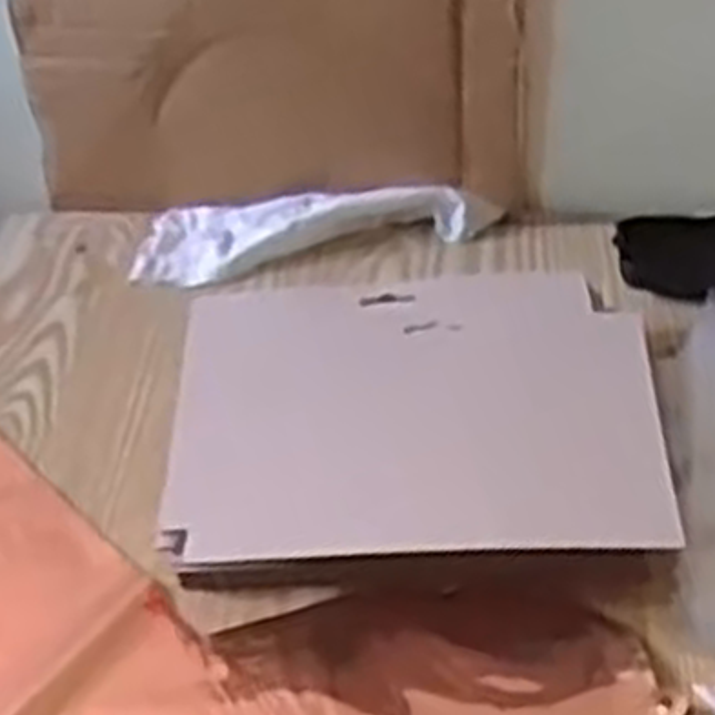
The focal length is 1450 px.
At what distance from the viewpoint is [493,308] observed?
2.265 ft

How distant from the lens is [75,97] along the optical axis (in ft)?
2.757

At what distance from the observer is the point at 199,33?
802 millimetres

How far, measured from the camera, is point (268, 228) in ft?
2.702

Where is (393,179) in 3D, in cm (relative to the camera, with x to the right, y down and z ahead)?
(2.1, -10.4, 84.5)

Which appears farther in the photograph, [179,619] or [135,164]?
[135,164]

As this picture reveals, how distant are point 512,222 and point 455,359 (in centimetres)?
19.3

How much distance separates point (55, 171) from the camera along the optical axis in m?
0.884

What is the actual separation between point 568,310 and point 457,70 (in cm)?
18.5

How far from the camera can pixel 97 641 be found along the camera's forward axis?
0.591m

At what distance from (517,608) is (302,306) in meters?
0.194

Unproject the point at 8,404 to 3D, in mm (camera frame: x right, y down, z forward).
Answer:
(-174, 24, 730)

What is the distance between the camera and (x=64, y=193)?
2.919 feet

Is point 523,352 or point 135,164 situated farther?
point 135,164

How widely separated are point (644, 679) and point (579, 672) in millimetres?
24

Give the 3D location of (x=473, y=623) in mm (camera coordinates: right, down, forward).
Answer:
(46, 104, 569)

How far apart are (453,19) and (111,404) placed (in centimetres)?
27.7

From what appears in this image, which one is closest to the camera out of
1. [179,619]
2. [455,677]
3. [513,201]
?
[455,677]

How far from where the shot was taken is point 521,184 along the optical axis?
0.844m

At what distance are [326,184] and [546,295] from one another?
0.201 m

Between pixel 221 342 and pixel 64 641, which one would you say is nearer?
pixel 64 641

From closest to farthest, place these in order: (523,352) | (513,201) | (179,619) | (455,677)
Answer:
1. (455,677)
2. (179,619)
3. (523,352)
4. (513,201)

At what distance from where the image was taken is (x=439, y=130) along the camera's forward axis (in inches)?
32.53
